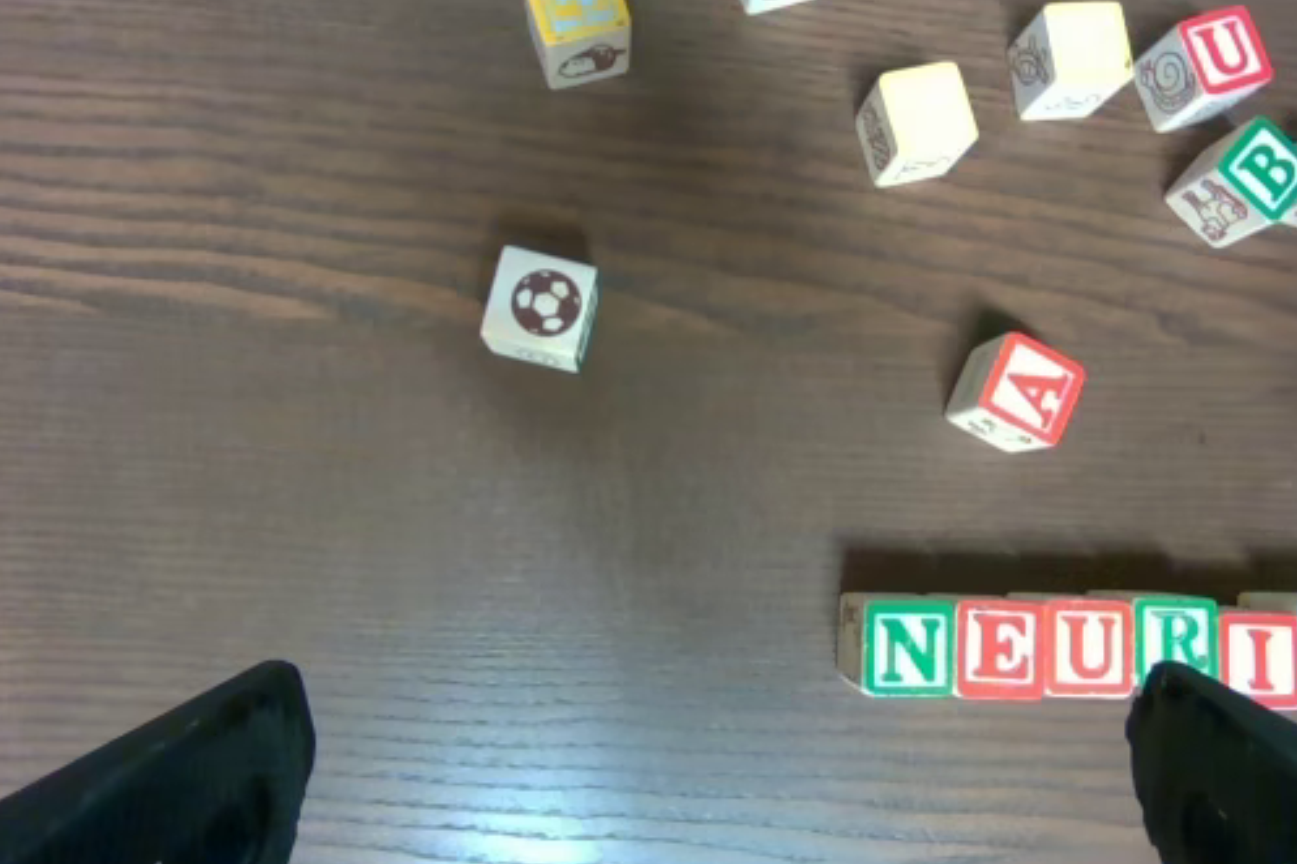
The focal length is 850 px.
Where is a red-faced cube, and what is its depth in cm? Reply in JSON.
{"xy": [1024, 382], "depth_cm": 27.8}
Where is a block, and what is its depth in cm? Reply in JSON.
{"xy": [1068, 50], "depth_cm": 29.8}
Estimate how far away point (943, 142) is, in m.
0.288
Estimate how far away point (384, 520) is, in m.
0.279
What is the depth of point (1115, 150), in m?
0.329
